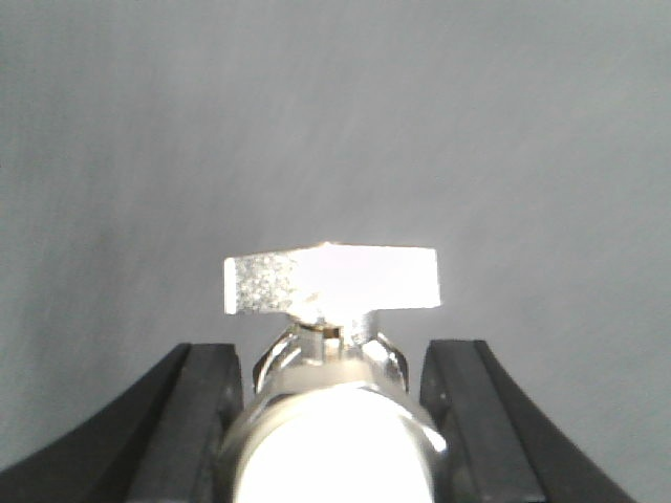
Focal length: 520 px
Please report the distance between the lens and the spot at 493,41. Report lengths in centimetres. About 46.9 centimetres.
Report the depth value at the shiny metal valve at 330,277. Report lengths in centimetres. About 10.6 centimetres.
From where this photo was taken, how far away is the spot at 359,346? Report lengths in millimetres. About 107 millimetres.
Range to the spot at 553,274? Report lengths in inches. About 15.9 inches.
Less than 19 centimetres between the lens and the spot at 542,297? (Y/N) N.
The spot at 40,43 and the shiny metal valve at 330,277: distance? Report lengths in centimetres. About 47.0 centimetres.
